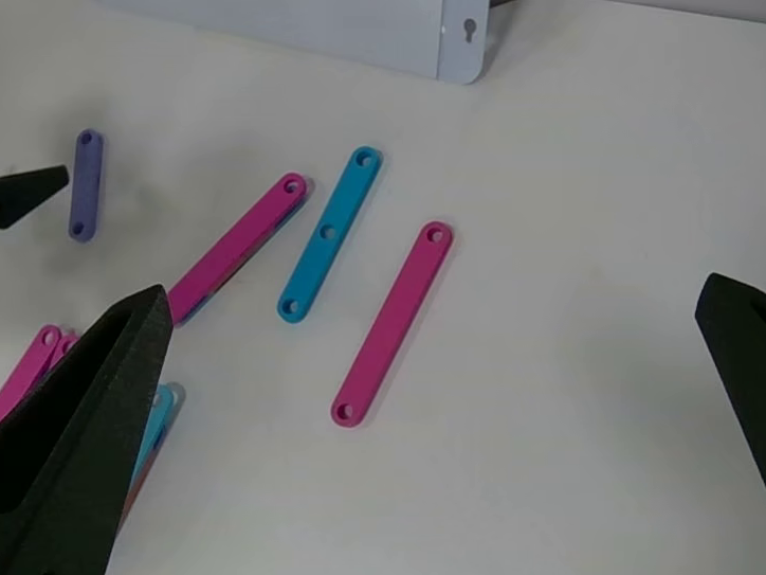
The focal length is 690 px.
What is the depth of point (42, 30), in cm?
56.4
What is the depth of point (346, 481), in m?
0.383
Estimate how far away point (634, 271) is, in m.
0.365
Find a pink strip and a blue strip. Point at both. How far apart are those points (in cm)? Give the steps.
Pink strip: at (431, 249), depth ~ 39.7 cm
Blue strip: at (364, 164), depth ~ 43.3 cm
Gap in the image plane ~ 7.0 cm
Depth gap = 43.3 - 39.7 = 3.6 cm
Distance = sqrt(gap in the image plane**2 + depth gap**2) = sqrt(7.0**2 + 3.6**2) = 7.9 cm
